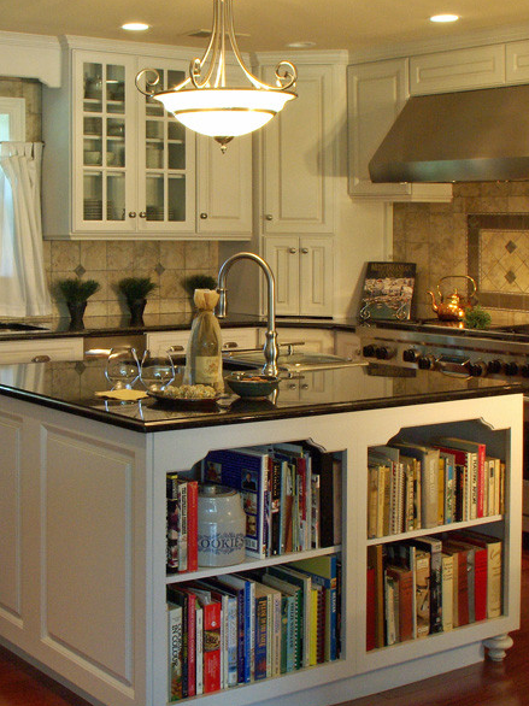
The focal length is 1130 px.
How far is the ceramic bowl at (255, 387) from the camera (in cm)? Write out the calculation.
Edges: (225, 382), (279, 381)
True size ≈ 16.0 cm
Size in pixels = √((279 − 225)² + (382 − 381)²) = 54 px
Depth = focal length × true size / size in pixels = 1130 × 16.0 / 54 = 334.8 cm
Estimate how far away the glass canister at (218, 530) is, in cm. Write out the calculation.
Edges: (220, 485), (220, 566)
True size ≈ 22.4 cm
Size in pixels = 566 − 485 = 81 px
Depth = focal length × true size / size in pixels = 1130 × 22.4 / 81 = 312.5 cm
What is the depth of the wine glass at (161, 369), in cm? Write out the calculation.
Edges: (150, 349), (150, 393)
True size ≈ 14.5 cm
Size in pixels = 393 − 349 = 44 px
Depth = focal length × true size / size in pixels = 1130 × 14.5 / 44 = 372.4 cm
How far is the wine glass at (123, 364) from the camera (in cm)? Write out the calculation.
Edges: (124, 346), (124, 387)
True size ≈ 13.7 cm
Size in pixels = 387 − 346 = 41 px
Depth = focal length × true size / size in pixels = 1130 × 13.7 / 41 = 377.6 cm
